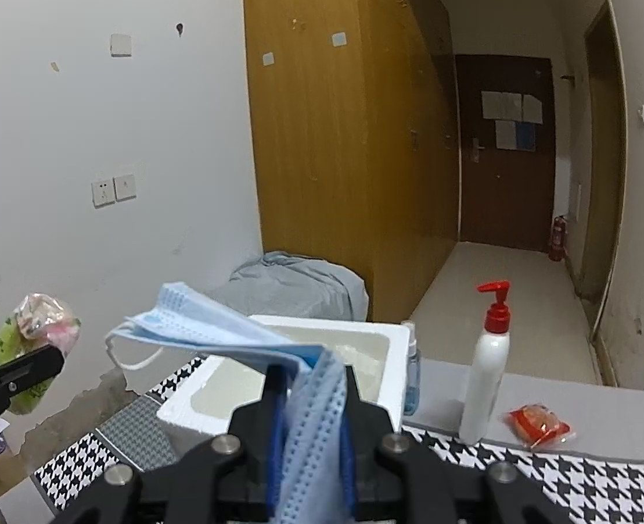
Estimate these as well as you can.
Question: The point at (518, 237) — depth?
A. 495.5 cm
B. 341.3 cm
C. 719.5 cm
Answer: B

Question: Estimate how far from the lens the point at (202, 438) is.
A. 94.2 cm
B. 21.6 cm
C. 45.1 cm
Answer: B

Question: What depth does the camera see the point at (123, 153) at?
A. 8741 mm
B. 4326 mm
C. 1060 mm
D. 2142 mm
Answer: C

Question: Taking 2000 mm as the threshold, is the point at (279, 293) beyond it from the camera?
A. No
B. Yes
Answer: A

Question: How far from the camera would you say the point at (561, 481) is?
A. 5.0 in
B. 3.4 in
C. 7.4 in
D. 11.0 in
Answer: D

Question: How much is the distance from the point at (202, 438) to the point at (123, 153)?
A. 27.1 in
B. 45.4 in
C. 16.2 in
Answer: B

